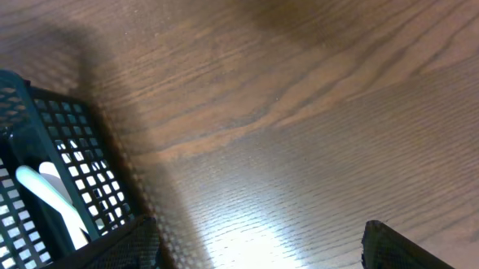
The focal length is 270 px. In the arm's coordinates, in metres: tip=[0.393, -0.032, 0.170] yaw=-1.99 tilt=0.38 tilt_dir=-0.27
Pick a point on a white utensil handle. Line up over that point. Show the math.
White utensil handle: at (50, 199)
Spot straight below the gripper: (269, 167)
Error right in the image ≈ -0.228 m
Error up in the image ≈ -0.036 m
Image right, in the arm's axes = (cos(yaw), sin(yaw)) = (cos(-1.99), sin(-1.99)) = (-0.407, -0.913)
Image up, in the arm's axes = (-sin(yaw), cos(yaw)) = (0.913, -0.407)
Move = error right * image right + error up * image up = -0.228 * (-0.407, -0.913) + (-0.036) * (0.913, -0.407) = (0.060, 0.223) m
Target = tip + move = (0.393, -0.032) + (0.060, 0.223) = (0.453, 0.191) m
Length of the move = sqrt(0.060^2 + 0.223^2) = 0.231 m
Lined up before moving (within 0.02 m)? 0.231 >= 0.02, so no
